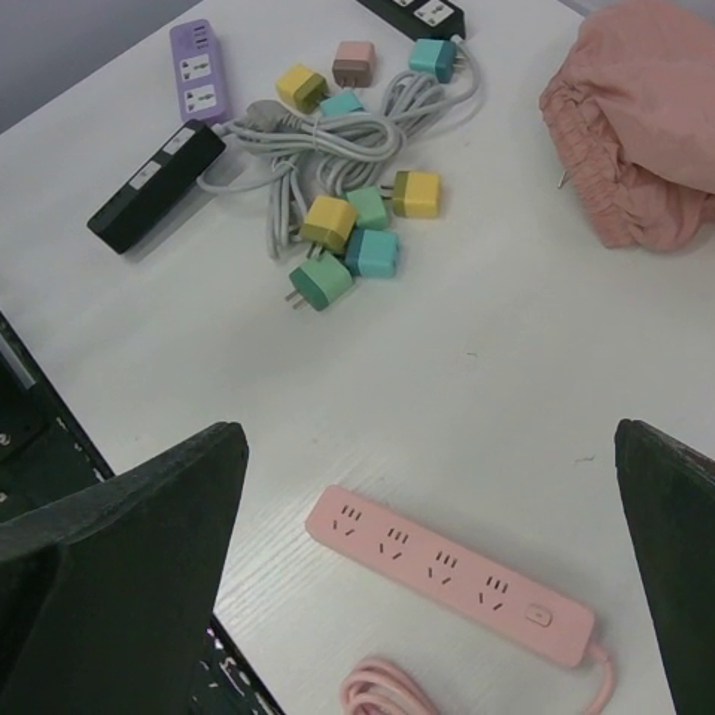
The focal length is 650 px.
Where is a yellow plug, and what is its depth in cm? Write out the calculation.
Position in the image: (332, 215)
Opposite edges: (320, 245), (339, 198)
Apparent size = sqrt((339 - 320)^2 + (245 - 198)^2) = 51 px
Physical size ≈ 4.8 cm
Distance = focal length * physical size / apparent size = 650 * 4.8 / 51 = 61.2 cm
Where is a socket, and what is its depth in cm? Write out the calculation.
Position in the image: (355, 528)
Opposite edges: (314, 506), (589, 644)
Apparent size = sqrt((589 - 314)^2 + (644 - 506)^2) = 308 px
Physical size ≈ 22.9 cm
Distance = focal length * physical size / apparent size = 650 * 22.9 / 308 = 48.3 cm
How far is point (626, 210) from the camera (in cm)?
58.0
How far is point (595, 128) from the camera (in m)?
0.55
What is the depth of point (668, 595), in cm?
11.5
